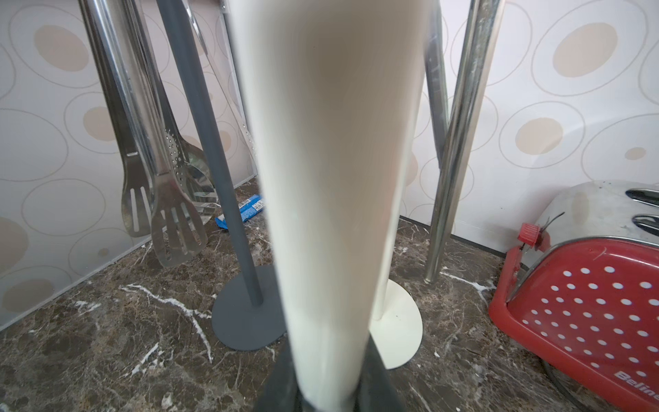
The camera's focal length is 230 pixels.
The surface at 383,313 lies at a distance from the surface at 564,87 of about 410 mm.
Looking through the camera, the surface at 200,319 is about 360 mm away.
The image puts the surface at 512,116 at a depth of 383 mm.
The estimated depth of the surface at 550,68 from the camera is 333 mm.
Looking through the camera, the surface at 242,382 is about 296 mm away.
